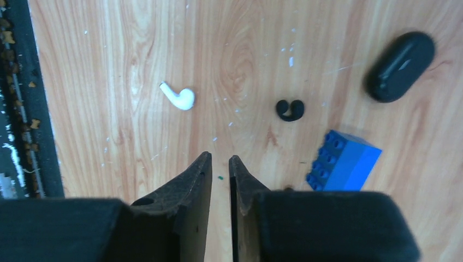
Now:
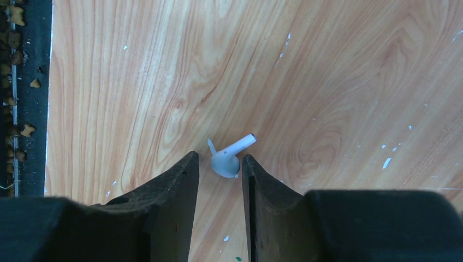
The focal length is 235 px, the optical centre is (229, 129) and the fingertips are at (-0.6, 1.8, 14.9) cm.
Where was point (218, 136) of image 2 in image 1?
[167, 76]
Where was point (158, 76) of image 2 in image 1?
[113, 46]
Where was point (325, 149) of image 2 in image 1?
[244, 64]
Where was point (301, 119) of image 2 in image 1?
[218, 46]
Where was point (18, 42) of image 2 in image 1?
[13, 56]
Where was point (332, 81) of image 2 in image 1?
[227, 13]
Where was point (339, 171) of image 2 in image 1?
[261, 78]
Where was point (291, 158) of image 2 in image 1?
[223, 78]
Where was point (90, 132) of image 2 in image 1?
[80, 102]
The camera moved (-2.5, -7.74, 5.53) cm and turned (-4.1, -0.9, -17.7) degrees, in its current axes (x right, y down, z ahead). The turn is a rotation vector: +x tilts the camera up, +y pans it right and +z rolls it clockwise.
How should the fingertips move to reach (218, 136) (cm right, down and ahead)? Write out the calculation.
In image 1: (167, 76)
Lens distortion: small
Corrected for the turn = (167, 76) rotated by (4.1, 0.9, 17.7) degrees = (192, 42)
Shift in y = 42 − 136 = -94 px
Pixels from centre = 42 − 129 = -87 px
Depth = (focal length × move down − pixels from centre × move ahead) / shift = (235 × (-7.74) − (-87) × 5.53) / (-94) = (-1818.9 − (-481.11)) / (-94) = -1337.79 / (-94) = 14.2 cm
Right of the camera = (x − centre x) × depth / focal length = (218 − 229) × 14.2 / 235 = -0.7 cm
Down from the camera = (y − centre y) × depth / focal length = (136 − 129) × 14.2 / 235 = 0.4 cm
From the fingertips = (right, down, depth) − fingertips = (-0.7, 0.4, 14.2) − (-0.6, 1.8, 14.9) = (-0.1, -1.4, -0.7) cm
Between the fingers? maybe
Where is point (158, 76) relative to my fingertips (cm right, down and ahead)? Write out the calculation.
In image 1: (113, 46)
Lens distortion: small
Corrected for the turn = (113, 46) rotated by (4.1, 0.9, 17.7) degrees = (148, -5)
Shift in y = -5 − 76 = -81 px
Pixels from centre = -5 − 129 = -134 px
Depth = (focal length × move down − pixels from centre × move ahead) / shift = (235 × (-7.74) − (-134) × 5.53) / (-81) = (-1818.9 − (-741.02)) / (-81) = -1077.88 / (-81) = 13.3 cm
Right of the camera = (x − centre x) × depth / focal length = (158 − 229) × 13.3 / 235 = -4.0 cm
Down from the camera = (y − centre y) × depth / focal length = (76 − 129) × 13.3 / 235 = -3.0 cm
From the fingertips = (right, down, depth) − fingertips = (-4.0, -3.0, 13.3) − (-0.6, 1.8, 14.9) = (-3.4, -4.8, -1.6) cm
Between the fingers? no
